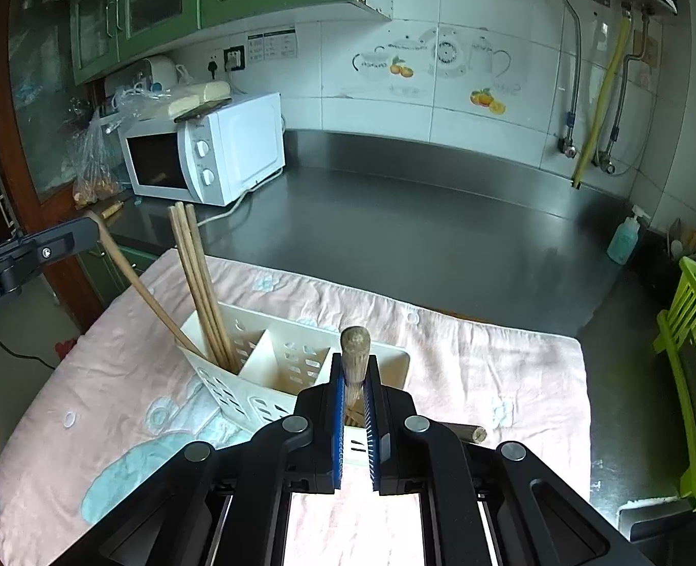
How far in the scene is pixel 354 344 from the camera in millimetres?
103

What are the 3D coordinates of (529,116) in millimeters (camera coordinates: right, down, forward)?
(490, -453, 662)

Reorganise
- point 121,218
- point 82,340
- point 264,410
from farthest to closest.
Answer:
point 121,218 → point 82,340 → point 264,410

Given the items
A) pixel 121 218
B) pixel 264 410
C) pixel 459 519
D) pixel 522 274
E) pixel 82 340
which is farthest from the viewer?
pixel 121 218

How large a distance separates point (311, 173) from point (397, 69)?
1.338ft

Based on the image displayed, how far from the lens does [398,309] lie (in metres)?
0.469

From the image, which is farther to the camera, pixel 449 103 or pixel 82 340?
pixel 449 103

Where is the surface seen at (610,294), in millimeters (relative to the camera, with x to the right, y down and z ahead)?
(582, 25, 518)

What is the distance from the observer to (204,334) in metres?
0.279

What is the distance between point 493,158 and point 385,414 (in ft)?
2.895

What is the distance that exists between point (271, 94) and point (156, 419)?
831 mm

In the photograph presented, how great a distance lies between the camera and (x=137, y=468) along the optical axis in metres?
0.264

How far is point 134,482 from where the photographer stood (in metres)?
0.249

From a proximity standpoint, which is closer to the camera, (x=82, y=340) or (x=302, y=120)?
(x=82, y=340)

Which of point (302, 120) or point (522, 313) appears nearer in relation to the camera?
point (522, 313)

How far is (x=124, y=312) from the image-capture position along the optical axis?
0.453 meters

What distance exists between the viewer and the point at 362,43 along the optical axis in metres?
0.689

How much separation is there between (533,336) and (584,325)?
0.153m

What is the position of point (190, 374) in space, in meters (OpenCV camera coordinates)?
(-0.213, 0.122, 0.375)

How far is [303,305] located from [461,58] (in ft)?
2.434

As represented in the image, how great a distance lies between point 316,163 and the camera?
0.961 metres

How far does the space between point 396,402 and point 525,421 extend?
0.340 metres

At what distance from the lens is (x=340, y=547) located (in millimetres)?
225
